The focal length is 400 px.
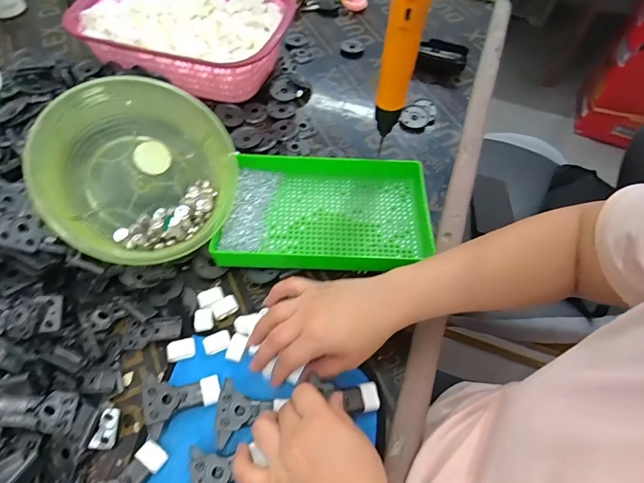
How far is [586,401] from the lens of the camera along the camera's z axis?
225mm

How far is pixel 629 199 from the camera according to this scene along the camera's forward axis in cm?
31.5

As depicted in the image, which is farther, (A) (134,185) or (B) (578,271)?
(A) (134,185)

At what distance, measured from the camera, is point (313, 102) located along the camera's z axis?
2.042 ft

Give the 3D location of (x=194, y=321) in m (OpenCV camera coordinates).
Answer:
(-0.133, 0.084, 0.418)

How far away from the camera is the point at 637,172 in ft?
2.247

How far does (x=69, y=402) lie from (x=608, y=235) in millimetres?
480

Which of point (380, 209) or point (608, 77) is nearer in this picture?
point (380, 209)

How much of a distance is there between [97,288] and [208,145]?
0.200 metres

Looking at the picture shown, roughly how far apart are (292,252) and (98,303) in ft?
0.695

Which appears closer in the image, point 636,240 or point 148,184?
point 636,240

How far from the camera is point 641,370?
0.704 ft

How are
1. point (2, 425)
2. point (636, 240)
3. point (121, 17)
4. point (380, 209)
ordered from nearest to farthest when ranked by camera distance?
point (636, 240), point (2, 425), point (380, 209), point (121, 17)

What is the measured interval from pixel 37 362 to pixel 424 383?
364mm

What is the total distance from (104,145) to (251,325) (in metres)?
0.266

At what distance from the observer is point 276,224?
0.481 m

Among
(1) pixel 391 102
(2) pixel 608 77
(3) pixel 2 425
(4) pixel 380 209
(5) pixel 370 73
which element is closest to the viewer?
(3) pixel 2 425

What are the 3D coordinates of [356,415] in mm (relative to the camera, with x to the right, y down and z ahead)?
(33, 163, 376)

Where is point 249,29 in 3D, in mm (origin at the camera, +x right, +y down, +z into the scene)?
(-115, -339, 641)

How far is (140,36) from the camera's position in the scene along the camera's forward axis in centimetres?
56.1

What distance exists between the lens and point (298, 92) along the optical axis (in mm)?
624

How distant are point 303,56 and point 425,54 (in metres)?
0.207

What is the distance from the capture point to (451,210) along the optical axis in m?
0.510
